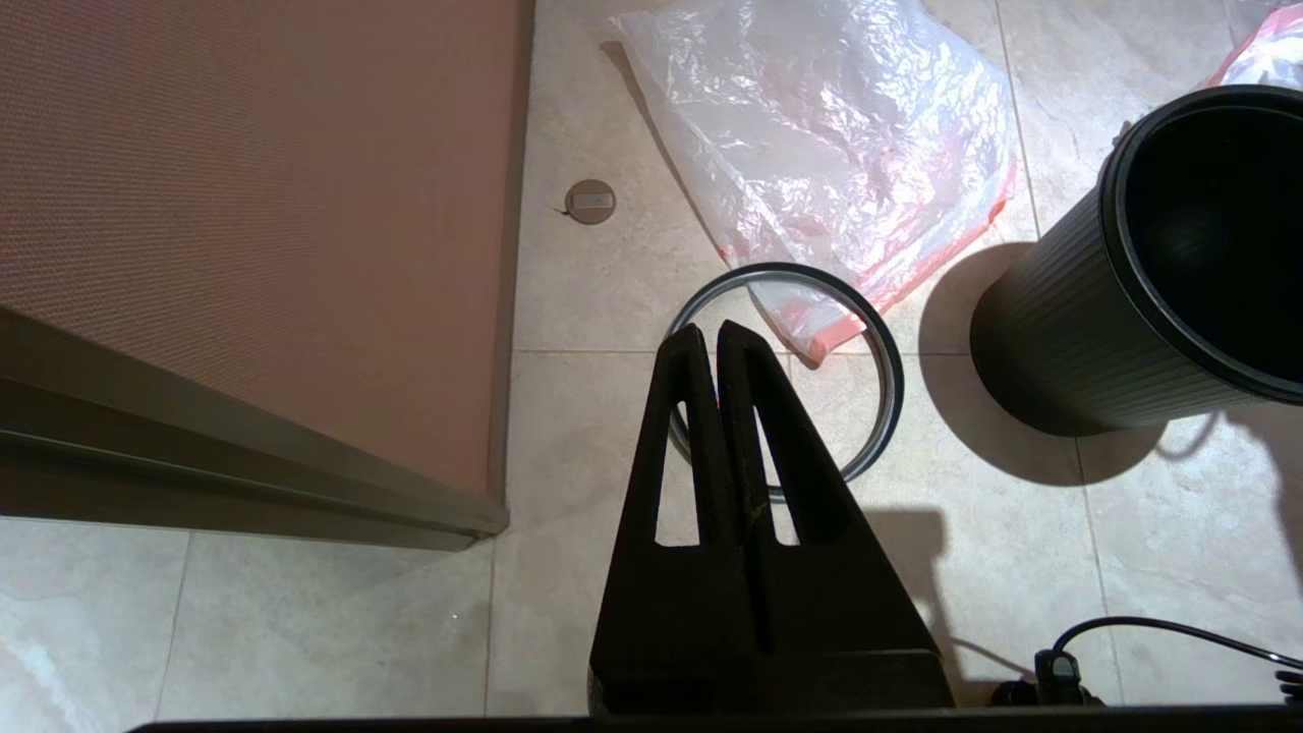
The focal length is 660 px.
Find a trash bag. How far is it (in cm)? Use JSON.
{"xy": [830, 105], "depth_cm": 78.5}
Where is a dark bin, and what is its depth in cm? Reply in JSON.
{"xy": [1137, 324], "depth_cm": 47.6}
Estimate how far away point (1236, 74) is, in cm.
81.0
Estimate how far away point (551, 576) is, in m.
0.670
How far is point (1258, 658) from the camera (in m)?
0.656
